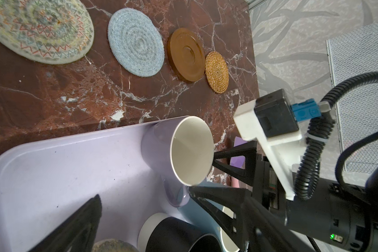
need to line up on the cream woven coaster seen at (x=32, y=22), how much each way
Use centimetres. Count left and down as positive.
[15.7, -10.5]
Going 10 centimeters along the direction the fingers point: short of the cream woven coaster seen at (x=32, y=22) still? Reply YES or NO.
YES
